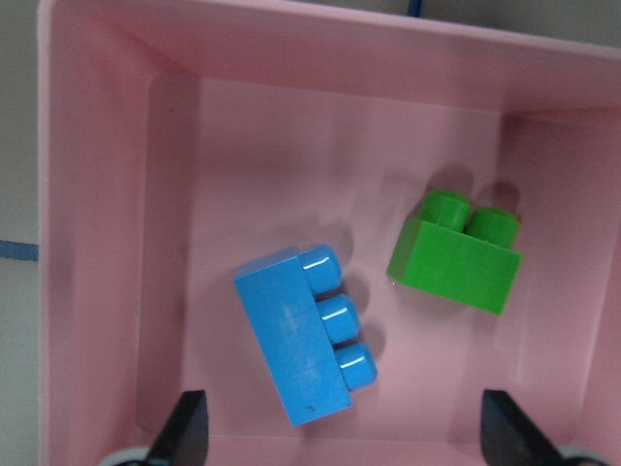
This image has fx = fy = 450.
- the green brick at (469, 267) observed depth: 257 millimetres.
- gripper centering move for the green brick at (469, 267): Right by 76 millimetres, up by 28 millimetres.
